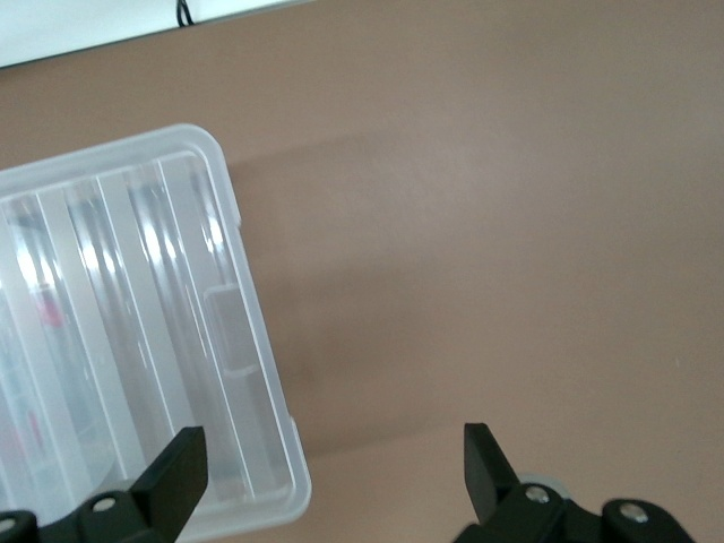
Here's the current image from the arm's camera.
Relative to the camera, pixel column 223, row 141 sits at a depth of 0.583 meters.
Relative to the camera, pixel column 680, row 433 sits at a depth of 0.613 meters.
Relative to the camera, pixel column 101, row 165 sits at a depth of 0.401 meters.
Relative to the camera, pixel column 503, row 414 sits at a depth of 0.614 meters.
